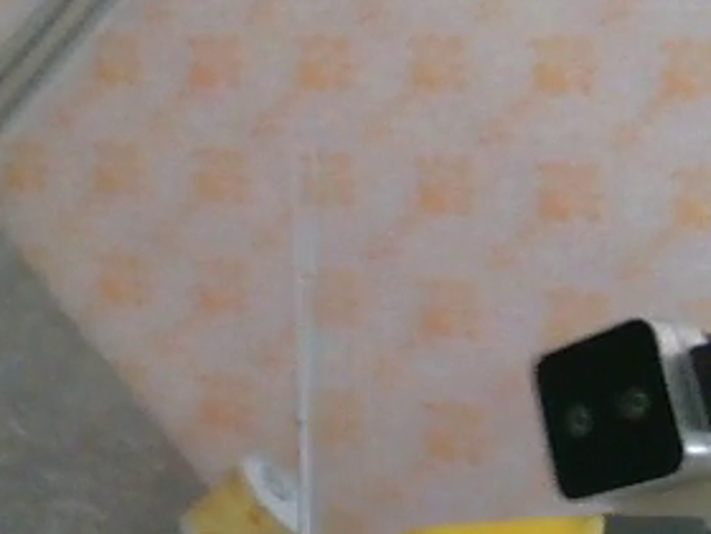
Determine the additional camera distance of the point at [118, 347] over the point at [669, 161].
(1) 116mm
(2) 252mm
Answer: (1)
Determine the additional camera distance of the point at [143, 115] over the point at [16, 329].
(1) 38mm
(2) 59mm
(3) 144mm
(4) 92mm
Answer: (3)
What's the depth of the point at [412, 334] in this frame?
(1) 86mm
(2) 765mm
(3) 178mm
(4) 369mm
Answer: (2)
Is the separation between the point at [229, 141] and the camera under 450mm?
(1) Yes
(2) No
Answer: (2)
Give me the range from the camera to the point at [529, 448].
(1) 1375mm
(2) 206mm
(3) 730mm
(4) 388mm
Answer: (3)
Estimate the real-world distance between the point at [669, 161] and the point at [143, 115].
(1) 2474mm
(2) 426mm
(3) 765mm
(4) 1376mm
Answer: (2)
